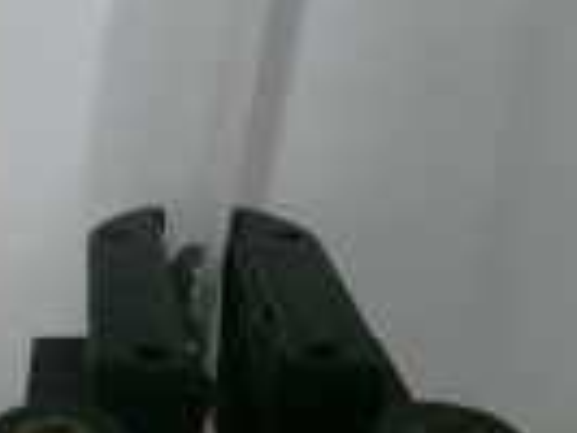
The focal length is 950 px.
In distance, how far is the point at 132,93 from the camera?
183 millimetres

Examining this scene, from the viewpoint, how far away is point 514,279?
0.635ft

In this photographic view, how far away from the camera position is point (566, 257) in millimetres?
195

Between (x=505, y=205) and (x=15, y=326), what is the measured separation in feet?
0.321

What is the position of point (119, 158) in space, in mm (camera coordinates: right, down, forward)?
(-33, -11, 182)

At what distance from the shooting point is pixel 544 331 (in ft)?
0.637

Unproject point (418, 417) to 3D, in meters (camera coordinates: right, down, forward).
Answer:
(0.010, 0.016, 0.077)

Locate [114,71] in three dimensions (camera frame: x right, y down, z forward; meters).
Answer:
(-0.034, -0.029, 0.183)

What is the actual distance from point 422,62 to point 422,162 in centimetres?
1.9

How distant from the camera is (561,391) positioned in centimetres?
19.4

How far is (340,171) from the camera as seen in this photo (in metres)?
0.189

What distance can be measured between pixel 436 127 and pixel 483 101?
0.010 m

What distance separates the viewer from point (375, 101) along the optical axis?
190 mm

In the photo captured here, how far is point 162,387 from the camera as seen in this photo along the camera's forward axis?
0.252 feet

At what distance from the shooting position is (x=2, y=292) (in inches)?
7.03
